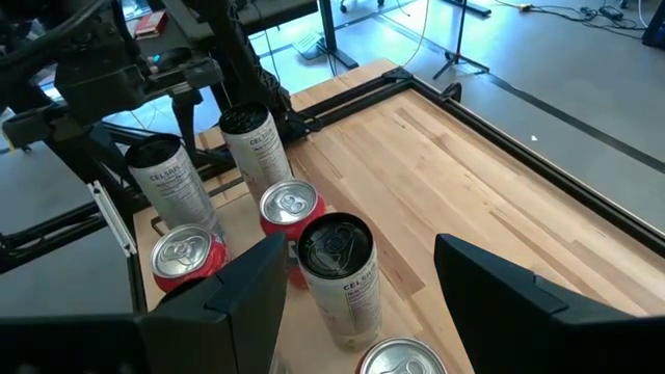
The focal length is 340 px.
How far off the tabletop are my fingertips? 411 millimetres.
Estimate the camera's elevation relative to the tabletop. 505 millimetres.
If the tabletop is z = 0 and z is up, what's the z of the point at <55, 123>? 363 millimetres.
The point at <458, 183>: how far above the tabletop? 0 millimetres.
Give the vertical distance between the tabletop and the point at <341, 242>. 302 millimetres.
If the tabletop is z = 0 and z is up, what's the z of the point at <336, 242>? 302 millimetres.
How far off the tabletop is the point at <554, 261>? 0 millimetres.
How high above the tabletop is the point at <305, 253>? 301 millimetres.
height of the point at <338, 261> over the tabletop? 301 millimetres.
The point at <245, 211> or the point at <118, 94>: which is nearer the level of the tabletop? The point at <245, 211>.
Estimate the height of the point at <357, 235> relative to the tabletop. 302 millimetres.
